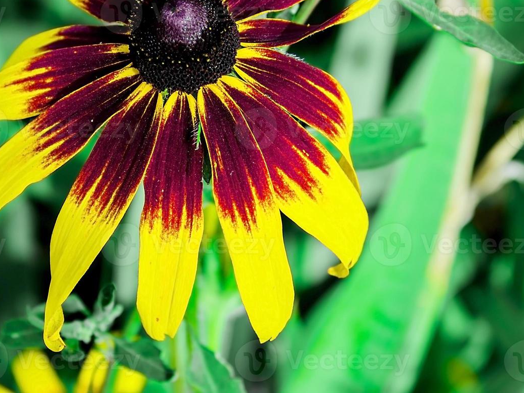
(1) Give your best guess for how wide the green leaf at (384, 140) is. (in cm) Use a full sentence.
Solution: A grasp on the green leaf at (384, 140) requires a jaw opening of about 0.9 centimetres.
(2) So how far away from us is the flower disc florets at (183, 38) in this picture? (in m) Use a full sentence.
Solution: In camera coordinates, the flower disc florets at (183, 38) has a depth of 0.185 metres.
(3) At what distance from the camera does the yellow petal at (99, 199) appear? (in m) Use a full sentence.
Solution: The range from the camera to the yellow petal at (99, 199) is 0.179 metres.
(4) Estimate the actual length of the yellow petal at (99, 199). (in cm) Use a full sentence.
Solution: The maximum extent of the yellow petal at (99, 199) is roughly 4.7 centimetres.
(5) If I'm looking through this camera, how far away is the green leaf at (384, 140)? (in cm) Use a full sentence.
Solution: The green leaf at (384, 140) is at a depth of 20.3 centimetres.
